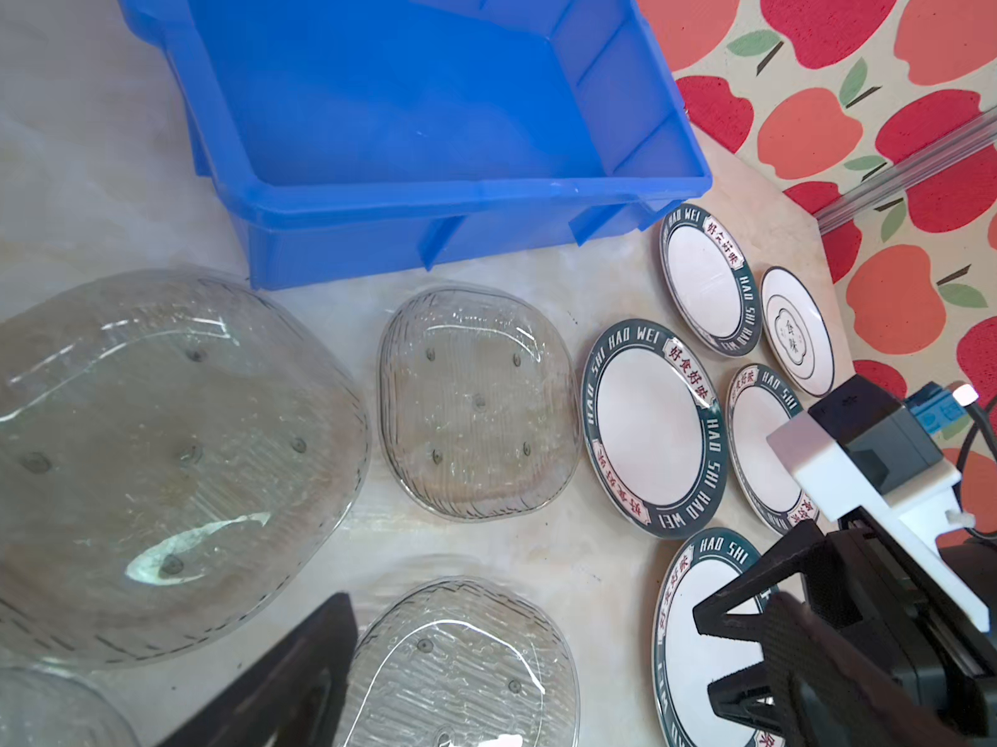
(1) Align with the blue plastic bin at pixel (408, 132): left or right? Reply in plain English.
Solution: To center on the blue plastic bin at pixel (408, 132), the arm must translate left.
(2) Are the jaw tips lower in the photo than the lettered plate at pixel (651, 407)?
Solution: Yes.
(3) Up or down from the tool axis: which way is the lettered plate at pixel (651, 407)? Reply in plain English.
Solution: In the gripper frame, pointing straight at the lettered plate at pixel (651, 407) requires the gripper to move down.
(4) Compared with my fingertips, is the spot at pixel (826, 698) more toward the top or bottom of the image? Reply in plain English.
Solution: The spot at pixel (826, 698) is nearer the bottom of the image than the fingertips.
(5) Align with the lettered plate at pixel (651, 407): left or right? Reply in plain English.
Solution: To center on the lettered plate at pixel (651, 407), the arm must translate right.
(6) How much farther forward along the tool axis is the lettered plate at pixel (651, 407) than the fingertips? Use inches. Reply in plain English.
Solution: The fingertips would come level with the lettered plate at pixel (651, 407) after a forward move of 10.7 inches.
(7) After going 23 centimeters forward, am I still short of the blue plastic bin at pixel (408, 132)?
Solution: Yes
